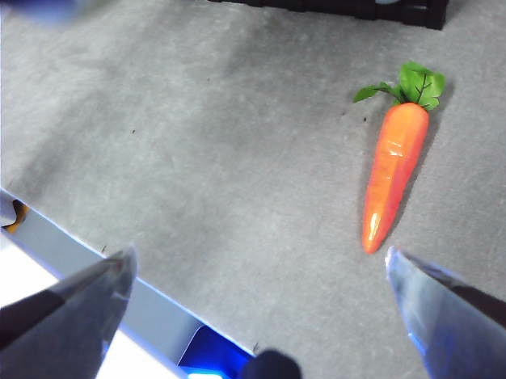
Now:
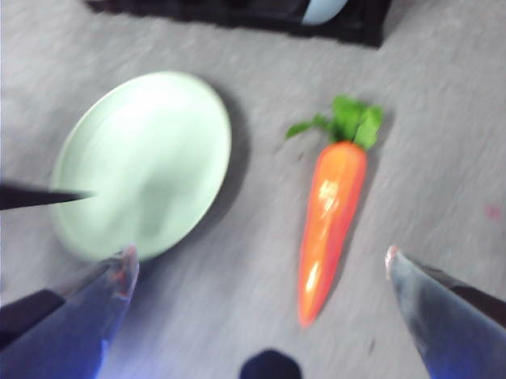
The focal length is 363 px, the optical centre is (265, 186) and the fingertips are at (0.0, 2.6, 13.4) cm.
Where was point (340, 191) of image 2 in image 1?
[404, 143]
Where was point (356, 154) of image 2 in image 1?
[419, 113]
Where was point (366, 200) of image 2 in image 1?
[427, 155]
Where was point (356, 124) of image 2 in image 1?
[421, 87]
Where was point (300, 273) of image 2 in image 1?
[363, 213]
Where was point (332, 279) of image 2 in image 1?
[393, 218]
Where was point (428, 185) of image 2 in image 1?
[485, 144]
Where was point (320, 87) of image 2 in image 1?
[385, 61]
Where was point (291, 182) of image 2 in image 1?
[355, 140]
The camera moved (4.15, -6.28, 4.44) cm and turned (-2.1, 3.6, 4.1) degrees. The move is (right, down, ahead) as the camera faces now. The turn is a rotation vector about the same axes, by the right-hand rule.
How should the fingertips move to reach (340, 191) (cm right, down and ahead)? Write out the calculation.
In image 1: (404, 143)
Lens distortion: small
Without the rotation = (404, 143) rotated by (2.1, -3.6, -4.1) degrees = (375, 122)
Disparity in y = 122 − 191 = -69 px
Pixels from centre = 122 − 186 = -64 px
Depth = (focal length × move down − pixels from centre × move ahead) ÷ disparity = (363 × (-6.28) − (-64) × 4.44) ÷ (-69) = (-2279.64 − (-284.16)) ÷ (-69) = -1995.48 ÷ (-69) = 28.9 cm
Right of the camera = (x − centre x) × depth ÷ focal length = (340 − 265) × 28.9 ÷ 363 = 6.0 cm
Down from the camera = (y − centre y) × depth ÷ focal length = (191 − 186) × 28.9 ÷ 363 = 0.4 cm
From the fingertips = (right, down, depth) − fingertips = (6.0, 0.4, 28.9) − (0.0, 2.6, 13.4) = (6.0, -2.2, 15.5) cm
If I closed now, would that point be between the fingertips? no
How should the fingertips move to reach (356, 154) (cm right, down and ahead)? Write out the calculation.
In image 1: (419, 113)
Lens distortion: small
Without the rotation = (419, 113) rotated by (2.1, -3.6, -4.1) degrees = (388, 91)
Disparity in y = 91 − 154 = -63 px
Pixels from centre = 91 − 186 = -95 px
Depth = (focal length × move down − pixels from centre × move ahead) ÷ disparity = (363 × (-6.28) − (-95) × 4.44) ÷ (-63) = (-2279.64 − (-421.8)) ÷ (-63) = -1857.84 ÷ (-63) = 29.5 cm
Right of the camera = (x − centre x) × depth ÷ focal length = (356 − 265) × 29.5 ÷ 363 = 7.4 cm
Down from the camera = (y − centre y) × depth ÷ focal length = (154 − 186) × 29.5 ÷ 363 = -2.6 cm
From the fingertips = (right, down, depth) − fingertips = (7.4, -2.6, 29.5) − (0.0, 2.6, 13.4) = (7.4, -5.2, 16.1) cm
If I closed now, would that point be between the fingertips? no
